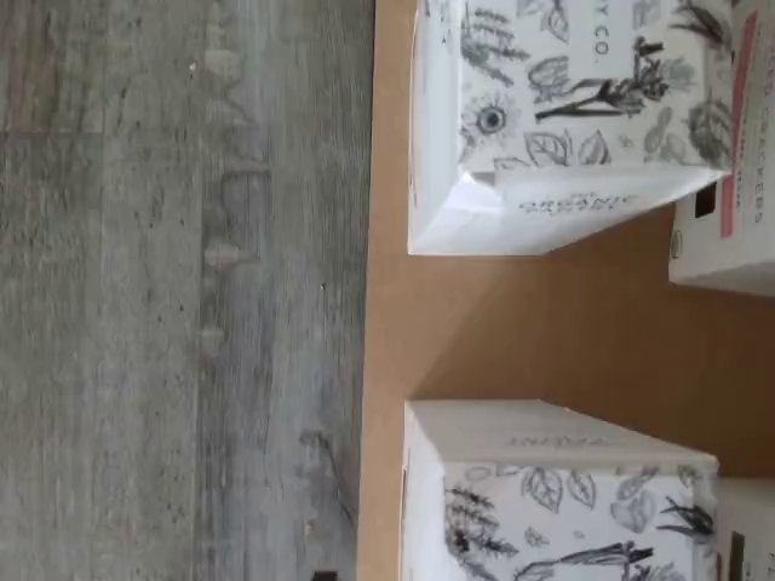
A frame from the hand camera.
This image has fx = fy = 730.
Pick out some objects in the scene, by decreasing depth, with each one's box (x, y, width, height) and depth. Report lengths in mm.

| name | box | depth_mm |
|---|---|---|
| white floral print box | [408, 0, 323, 254] | 166 |
| white floral print box | [401, 401, 316, 180] | 161 |

